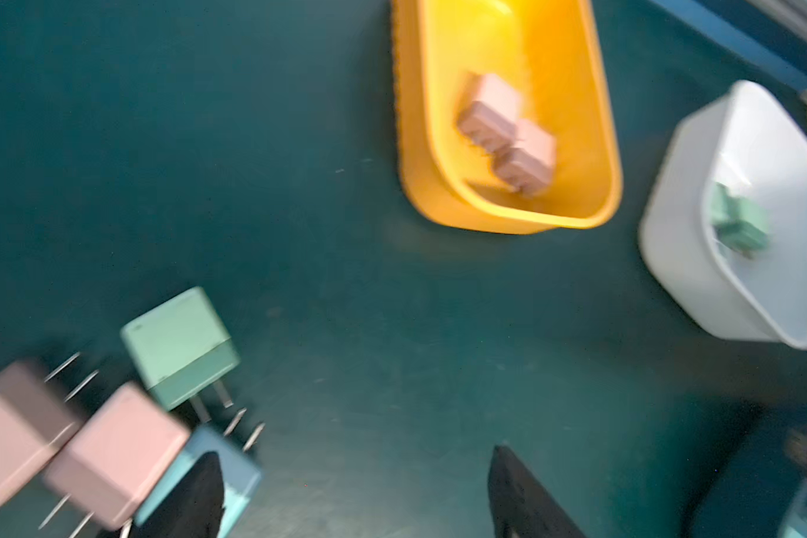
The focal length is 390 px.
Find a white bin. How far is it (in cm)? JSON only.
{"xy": [742, 301], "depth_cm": 32.7}
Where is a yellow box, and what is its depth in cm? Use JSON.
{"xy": [491, 3], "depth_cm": 37.3}
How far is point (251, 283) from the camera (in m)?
0.24
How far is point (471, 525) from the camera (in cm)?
25.4
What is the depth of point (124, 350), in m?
0.21
